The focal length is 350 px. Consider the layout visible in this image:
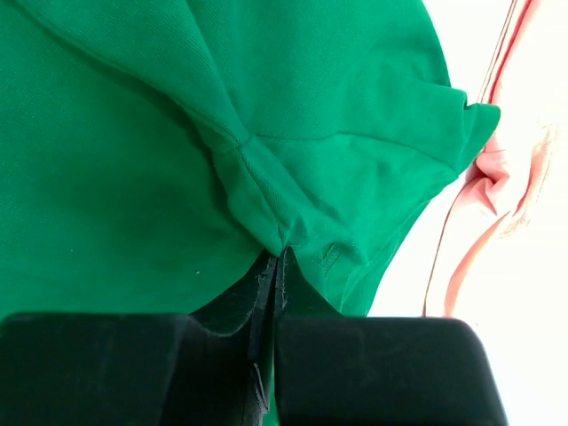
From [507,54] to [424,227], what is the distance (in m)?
0.145

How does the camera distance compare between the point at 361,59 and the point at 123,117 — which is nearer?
the point at 123,117

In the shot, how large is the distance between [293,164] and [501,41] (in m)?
0.208

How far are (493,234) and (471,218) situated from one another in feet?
0.227

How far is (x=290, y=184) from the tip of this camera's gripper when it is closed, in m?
0.030

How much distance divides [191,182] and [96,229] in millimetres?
35

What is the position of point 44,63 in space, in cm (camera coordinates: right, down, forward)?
(-6.3, -3.8, 8.8)

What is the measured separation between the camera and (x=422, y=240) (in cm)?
31.2

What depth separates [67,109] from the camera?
0.095 metres

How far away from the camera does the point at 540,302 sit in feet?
1.485

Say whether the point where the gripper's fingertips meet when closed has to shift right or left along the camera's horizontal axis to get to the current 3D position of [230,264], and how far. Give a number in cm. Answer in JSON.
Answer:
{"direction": "left", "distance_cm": 2.2}

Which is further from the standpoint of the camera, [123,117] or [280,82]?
[280,82]

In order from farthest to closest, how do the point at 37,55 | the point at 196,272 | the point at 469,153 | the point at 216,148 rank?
the point at 469,153 → the point at 196,272 → the point at 216,148 → the point at 37,55

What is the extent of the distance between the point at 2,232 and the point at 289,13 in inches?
4.43

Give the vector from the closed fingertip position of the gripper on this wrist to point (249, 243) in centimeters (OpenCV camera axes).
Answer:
(-1.3, -0.4, 0.6)

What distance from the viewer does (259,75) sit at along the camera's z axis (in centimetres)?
12.6

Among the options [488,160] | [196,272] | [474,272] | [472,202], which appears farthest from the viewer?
[474,272]

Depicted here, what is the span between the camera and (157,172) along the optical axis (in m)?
0.118

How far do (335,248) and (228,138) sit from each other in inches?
3.75

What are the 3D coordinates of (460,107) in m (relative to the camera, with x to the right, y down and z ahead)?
(0.094, -0.057, 0.192)

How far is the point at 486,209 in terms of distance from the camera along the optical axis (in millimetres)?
302

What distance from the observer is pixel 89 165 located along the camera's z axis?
105mm

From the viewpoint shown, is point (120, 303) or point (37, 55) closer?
point (37, 55)

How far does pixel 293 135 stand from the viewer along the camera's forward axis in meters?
0.143

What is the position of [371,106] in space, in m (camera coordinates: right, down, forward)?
(0.039, -0.050, 0.168)

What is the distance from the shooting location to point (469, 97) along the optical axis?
0.835 ft

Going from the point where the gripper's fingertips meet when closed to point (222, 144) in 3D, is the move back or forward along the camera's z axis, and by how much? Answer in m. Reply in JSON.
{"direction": "back", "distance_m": 0.026}
